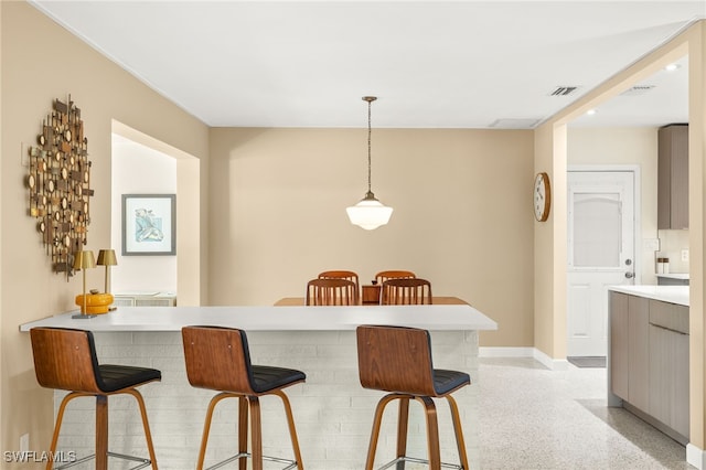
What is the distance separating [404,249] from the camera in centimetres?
645

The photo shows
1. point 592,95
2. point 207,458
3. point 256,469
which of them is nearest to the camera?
point 256,469

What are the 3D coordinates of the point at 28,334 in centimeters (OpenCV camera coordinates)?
(-162, 50, 297)

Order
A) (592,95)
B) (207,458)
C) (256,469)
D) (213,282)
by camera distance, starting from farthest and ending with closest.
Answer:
1. (213,282)
2. (592,95)
3. (207,458)
4. (256,469)

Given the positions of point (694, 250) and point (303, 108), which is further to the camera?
point (303, 108)

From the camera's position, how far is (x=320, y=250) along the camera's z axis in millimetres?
6438

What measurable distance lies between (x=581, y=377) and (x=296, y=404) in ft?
11.5

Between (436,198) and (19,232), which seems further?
(436,198)

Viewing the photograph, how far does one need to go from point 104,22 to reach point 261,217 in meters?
3.26

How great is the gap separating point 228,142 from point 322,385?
3.91 metres

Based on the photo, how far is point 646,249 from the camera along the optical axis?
6539mm

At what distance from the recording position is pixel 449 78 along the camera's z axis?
4516 millimetres

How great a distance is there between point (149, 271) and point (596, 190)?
16.6ft

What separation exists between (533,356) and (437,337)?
147 inches

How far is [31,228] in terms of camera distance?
3000 millimetres

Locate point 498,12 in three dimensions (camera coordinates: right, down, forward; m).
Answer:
(0.78, -1.20, 3.21)

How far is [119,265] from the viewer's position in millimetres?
6598

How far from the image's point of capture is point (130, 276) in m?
6.63

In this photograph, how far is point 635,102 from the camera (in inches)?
211

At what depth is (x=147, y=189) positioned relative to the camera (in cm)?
665

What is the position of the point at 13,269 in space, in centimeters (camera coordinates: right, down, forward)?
(-163, 17, 286)

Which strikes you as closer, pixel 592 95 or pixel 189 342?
pixel 189 342

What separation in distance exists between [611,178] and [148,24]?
17.0 ft
